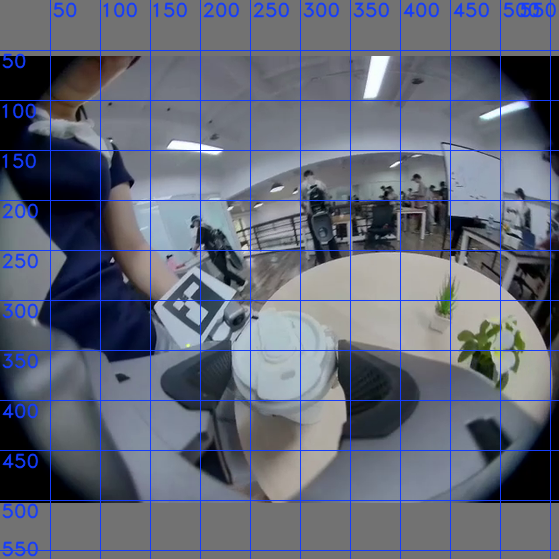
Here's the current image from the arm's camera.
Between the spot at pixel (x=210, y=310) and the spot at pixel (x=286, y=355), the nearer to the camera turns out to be the spot at pixel (x=286, y=355).
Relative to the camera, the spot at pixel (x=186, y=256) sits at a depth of 8.7 feet.
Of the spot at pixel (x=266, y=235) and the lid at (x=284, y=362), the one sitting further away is the spot at pixel (x=266, y=235).
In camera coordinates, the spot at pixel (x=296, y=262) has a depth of 9.5 feet.
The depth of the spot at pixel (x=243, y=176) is 9.8 feet.
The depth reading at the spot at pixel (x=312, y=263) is 8.5 feet.
